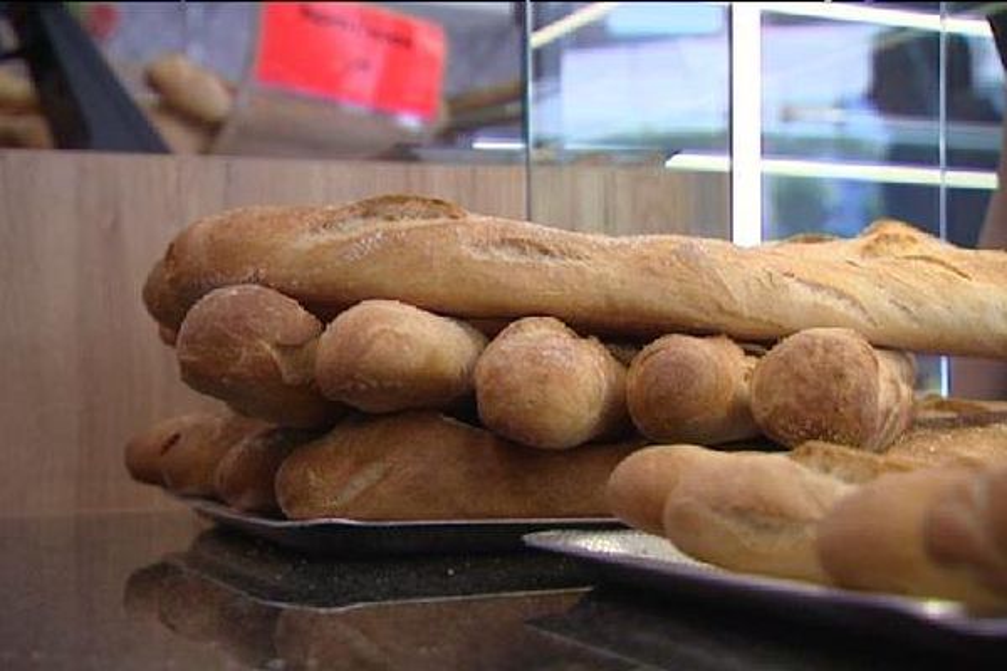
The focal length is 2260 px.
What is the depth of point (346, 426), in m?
1.240
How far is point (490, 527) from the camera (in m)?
1.201
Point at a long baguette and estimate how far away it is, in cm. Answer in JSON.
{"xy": [440, 475], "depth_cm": 120.8}
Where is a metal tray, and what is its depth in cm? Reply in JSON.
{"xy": [388, 532], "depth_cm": 119.6}
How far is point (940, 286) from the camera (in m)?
1.313
